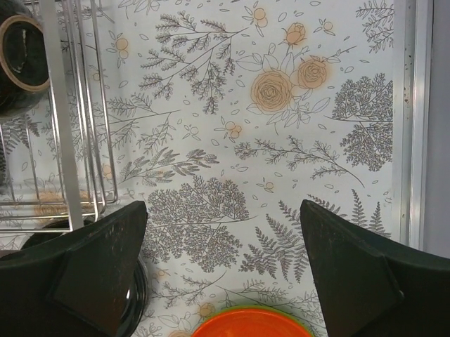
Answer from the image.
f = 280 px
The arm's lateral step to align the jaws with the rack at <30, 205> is twenty-three centimetres left.
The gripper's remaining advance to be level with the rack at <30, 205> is nine centimetres.
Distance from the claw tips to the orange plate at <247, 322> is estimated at twenty centimetres.
